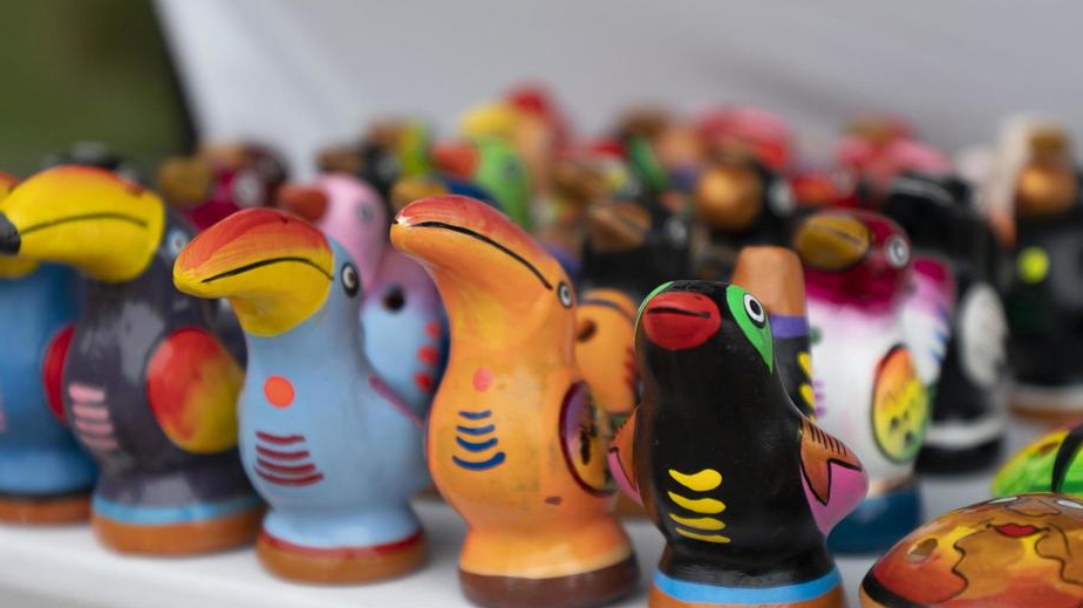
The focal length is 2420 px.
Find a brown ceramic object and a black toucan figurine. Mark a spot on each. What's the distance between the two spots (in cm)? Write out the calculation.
Brown ceramic object: pixel (1026, 592), depth ≈ 43.0 cm
Black toucan figurine: pixel (140, 363), depth ≈ 52.2 cm
Gap in the image plane ≈ 17.7 cm
Depth gap = 52.2 - 43.0 = 9.2 cm
Total distance = √(gap in the image plane² + depth gap²) = √(17.7² + 9.2²) = 19.9 cm
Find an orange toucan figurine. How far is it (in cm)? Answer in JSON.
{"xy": [517, 421], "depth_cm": 48.4}
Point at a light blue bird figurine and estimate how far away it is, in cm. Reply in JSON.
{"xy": [315, 404], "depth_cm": 50.1}
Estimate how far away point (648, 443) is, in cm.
46.6
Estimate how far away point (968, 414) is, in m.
0.58
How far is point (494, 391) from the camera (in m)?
0.49
